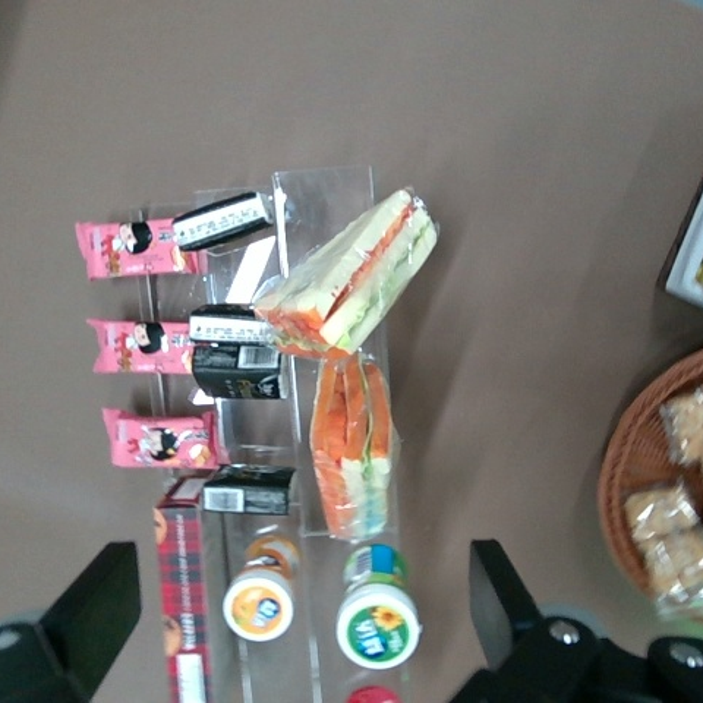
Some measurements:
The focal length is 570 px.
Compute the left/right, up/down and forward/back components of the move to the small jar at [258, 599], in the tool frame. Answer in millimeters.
60 to the left; 180 down; 271 forward

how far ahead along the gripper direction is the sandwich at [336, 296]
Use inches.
7.4

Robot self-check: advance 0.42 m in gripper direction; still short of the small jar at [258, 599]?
Nope

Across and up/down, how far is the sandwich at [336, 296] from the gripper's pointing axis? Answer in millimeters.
4 to the right; 63 up

